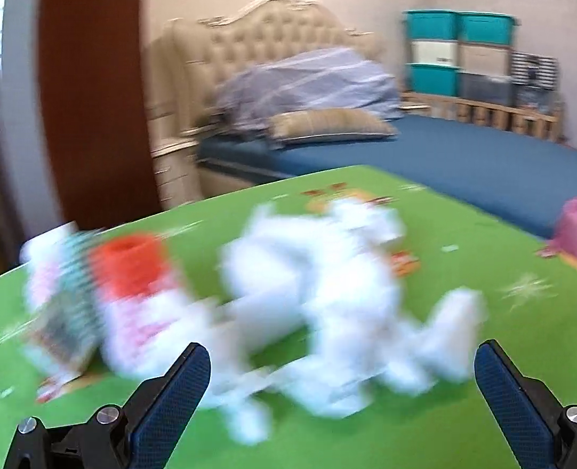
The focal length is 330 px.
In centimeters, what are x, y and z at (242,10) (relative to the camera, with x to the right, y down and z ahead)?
(-37.5, -150.3, 184.4)

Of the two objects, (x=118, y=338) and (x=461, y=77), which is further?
(x=461, y=77)

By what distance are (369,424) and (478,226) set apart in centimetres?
31.4

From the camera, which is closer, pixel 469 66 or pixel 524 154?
pixel 524 154

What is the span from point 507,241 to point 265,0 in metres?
2.348

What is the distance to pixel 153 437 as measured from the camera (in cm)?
6.8

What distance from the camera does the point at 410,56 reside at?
318.7cm

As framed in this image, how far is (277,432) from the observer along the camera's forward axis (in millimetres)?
174

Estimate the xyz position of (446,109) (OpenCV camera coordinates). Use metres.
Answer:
(1.617, -1.365, 3.034)

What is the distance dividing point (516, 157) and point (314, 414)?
147.9 centimetres

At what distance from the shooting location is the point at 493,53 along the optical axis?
2.394 meters

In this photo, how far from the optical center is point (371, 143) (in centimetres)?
137.6

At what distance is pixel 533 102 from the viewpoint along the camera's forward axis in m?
2.301

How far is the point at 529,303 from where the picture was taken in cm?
23.9

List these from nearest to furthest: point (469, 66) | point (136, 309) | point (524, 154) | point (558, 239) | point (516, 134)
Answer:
point (136, 309) → point (558, 239) → point (524, 154) → point (516, 134) → point (469, 66)

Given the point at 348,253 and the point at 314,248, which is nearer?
the point at 348,253

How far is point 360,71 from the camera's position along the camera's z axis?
76.49 inches

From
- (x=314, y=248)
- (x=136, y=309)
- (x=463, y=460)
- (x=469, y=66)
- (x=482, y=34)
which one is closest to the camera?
(x=463, y=460)

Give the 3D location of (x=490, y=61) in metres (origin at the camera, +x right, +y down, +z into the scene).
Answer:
(1.879, -1.761, 2.457)

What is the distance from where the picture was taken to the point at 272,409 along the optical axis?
189 millimetres

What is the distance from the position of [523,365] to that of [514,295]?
91 mm

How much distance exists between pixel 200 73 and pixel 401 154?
1.321 metres

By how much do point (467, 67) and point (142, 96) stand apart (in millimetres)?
3236
